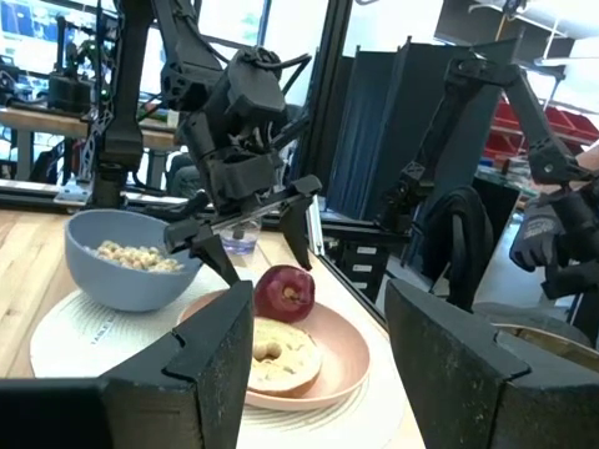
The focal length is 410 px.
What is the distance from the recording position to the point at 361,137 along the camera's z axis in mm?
3733

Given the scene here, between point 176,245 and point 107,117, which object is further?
point 107,117

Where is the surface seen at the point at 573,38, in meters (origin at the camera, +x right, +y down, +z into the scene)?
(2.734, -1.865, 4.132)

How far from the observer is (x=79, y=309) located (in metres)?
0.41

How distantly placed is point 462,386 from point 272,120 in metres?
0.37

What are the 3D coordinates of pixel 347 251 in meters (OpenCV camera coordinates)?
(0.106, 0.060, 0.904)

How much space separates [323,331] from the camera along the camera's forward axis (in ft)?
1.48

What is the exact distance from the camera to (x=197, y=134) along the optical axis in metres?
0.42

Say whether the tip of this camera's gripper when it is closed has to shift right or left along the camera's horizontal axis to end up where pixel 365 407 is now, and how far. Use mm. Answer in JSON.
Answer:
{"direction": "right", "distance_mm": 52}

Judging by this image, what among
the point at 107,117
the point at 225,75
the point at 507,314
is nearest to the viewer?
the point at 225,75

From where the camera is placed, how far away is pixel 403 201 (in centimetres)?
92.0

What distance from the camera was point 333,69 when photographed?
77.9 centimetres

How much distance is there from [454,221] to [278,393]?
102.2 cm

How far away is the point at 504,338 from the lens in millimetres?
72

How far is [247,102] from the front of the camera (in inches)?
15.04

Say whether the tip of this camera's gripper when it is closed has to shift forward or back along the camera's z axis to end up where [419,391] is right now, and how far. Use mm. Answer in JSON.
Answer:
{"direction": "back", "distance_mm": 23}

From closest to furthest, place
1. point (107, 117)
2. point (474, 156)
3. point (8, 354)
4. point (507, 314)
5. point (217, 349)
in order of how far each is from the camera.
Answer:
point (217, 349) → point (8, 354) → point (107, 117) → point (507, 314) → point (474, 156)

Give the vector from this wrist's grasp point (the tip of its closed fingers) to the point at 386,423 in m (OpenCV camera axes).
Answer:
(0.068, 0.148, 0.232)

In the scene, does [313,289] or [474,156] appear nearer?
[313,289]

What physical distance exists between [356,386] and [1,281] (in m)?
0.40

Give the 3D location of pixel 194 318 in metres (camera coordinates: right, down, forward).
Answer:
(-0.021, 0.019, 0.079)

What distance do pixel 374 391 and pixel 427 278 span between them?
1082 millimetres

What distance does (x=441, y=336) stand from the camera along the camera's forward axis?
0.08 meters

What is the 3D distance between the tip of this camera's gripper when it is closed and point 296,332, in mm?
310

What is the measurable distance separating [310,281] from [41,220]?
470 mm

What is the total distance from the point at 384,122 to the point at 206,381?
3728 millimetres

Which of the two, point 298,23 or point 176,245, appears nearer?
point 176,245
